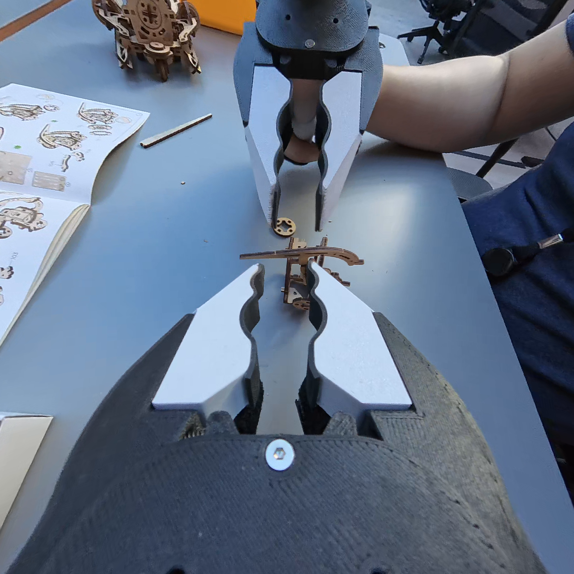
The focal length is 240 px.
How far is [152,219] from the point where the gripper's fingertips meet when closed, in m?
0.138

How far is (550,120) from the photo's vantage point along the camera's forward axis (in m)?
0.288

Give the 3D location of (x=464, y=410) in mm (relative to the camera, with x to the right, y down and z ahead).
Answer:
(130, 91, 176)

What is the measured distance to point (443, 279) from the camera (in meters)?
0.235

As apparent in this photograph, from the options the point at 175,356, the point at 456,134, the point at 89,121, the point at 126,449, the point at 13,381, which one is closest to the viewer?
the point at 126,449

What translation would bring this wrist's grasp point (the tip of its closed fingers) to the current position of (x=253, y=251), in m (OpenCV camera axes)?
(-0.029, -0.017, 0.060)

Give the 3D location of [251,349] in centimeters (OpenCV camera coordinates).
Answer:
(-1.2, 2.0, 7.9)

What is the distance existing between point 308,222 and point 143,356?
0.645 feet

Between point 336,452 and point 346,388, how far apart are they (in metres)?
0.019

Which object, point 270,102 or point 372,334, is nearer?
point 372,334

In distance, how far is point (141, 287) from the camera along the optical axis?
18.0 cm

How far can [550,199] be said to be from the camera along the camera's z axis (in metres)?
0.219

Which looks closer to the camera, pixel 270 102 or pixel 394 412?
pixel 394 412

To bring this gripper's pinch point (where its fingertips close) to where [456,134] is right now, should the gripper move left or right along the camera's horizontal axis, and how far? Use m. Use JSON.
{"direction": "right", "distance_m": 0.218}

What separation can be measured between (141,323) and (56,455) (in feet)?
0.258

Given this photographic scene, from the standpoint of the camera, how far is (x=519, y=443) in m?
0.173

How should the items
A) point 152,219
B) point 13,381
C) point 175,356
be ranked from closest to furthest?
point 175,356
point 13,381
point 152,219

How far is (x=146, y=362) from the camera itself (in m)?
0.075

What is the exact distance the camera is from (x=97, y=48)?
0.321m

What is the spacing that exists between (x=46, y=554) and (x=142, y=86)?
41.5 centimetres

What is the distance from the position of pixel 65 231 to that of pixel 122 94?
0.211 m

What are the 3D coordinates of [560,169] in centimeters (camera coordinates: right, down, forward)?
(24.5, -10.5, 21.5)

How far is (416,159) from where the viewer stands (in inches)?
12.94

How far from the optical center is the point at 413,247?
24.9cm

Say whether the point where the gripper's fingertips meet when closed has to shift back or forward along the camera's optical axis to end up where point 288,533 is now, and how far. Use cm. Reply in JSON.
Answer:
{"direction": "back", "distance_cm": 11.2}

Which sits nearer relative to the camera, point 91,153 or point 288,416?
point 288,416

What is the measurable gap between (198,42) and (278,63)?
13.63 inches
